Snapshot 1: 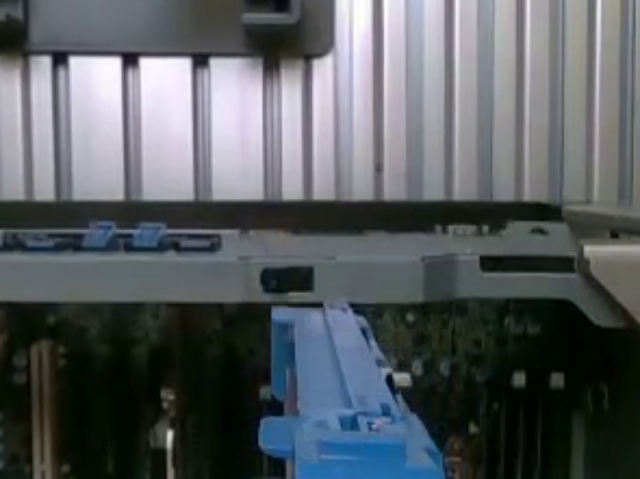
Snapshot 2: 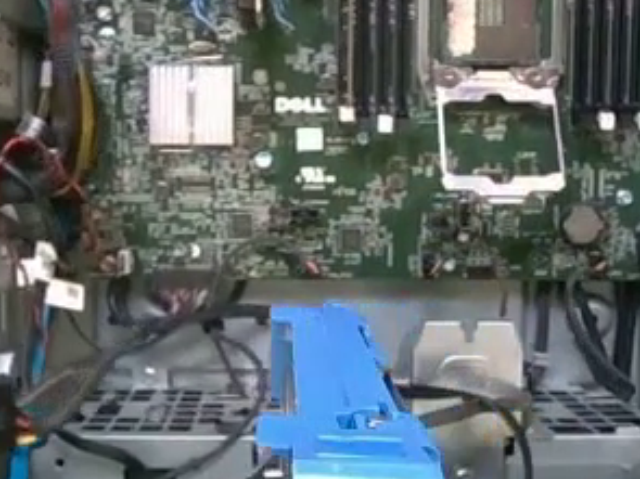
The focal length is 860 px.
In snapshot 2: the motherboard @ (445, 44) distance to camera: 46 centimeters.
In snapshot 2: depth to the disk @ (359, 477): 11 centimeters.
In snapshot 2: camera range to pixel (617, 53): 47 centimeters.
